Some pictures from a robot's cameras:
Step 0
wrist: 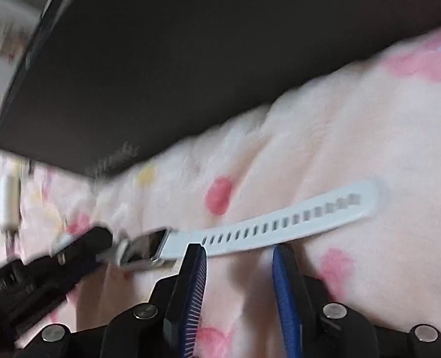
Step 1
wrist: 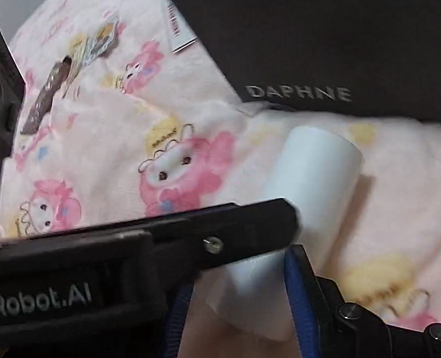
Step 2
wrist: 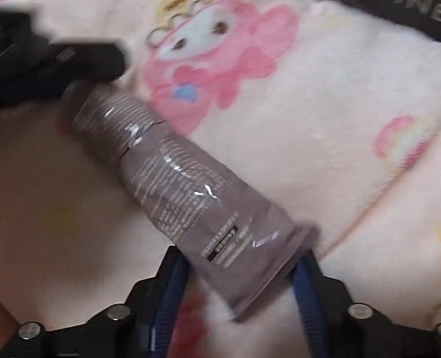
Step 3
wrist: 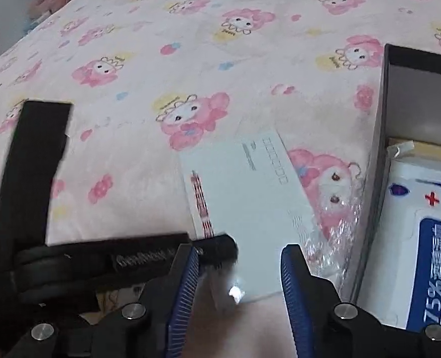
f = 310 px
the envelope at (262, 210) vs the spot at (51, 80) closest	The envelope at (262, 210)
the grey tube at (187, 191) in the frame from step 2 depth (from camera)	104 mm
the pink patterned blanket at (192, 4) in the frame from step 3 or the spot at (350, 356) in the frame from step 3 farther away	The pink patterned blanket at (192, 4) in the frame from step 3
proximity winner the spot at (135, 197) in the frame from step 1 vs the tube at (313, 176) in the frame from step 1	The tube at (313, 176) in the frame from step 1
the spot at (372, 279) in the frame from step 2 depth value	88 mm
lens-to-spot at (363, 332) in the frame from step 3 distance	65 mm
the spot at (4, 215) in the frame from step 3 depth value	103 mm
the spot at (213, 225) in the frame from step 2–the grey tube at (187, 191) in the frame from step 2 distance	14 mm
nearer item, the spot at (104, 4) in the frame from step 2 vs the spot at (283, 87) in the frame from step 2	The spot at (283, 87) in the frame from step 2
